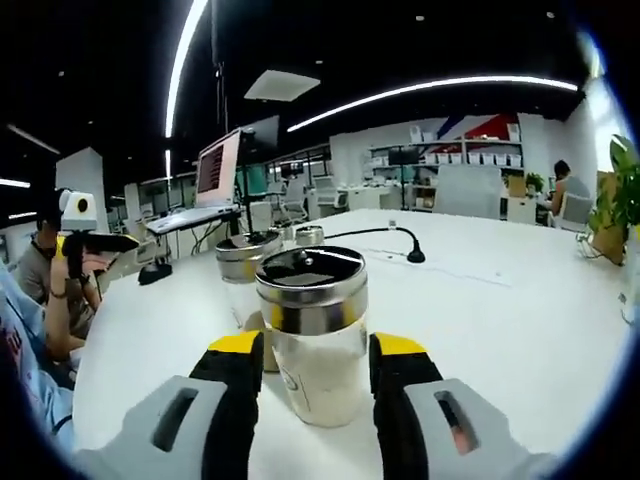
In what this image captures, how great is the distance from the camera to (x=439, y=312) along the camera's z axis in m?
0.222

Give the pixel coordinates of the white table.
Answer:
(500, 330)

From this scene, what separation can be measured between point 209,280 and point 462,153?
5134 mm

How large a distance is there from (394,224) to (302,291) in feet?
1.234

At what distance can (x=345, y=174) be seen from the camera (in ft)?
19.218

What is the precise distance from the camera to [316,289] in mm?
77

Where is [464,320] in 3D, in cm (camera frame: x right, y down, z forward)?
(17.5, 9.7, 19.4)

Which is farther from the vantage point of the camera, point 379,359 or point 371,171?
point 371,171

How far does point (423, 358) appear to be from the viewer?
71mm

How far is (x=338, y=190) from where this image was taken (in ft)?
12.409

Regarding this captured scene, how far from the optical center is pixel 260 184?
183.3cm

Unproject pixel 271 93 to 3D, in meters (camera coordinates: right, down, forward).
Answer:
(-0.768, -2.410, 2.816)

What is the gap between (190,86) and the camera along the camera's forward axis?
2066mm

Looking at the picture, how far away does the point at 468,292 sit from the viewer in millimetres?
245

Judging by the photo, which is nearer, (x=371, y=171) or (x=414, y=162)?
(x=414, y=162)

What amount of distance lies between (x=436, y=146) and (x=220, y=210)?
528.2cm

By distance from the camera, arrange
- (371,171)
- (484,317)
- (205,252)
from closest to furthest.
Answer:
(484,317), (205,252), (371,171)

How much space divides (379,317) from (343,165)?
6.050 metres
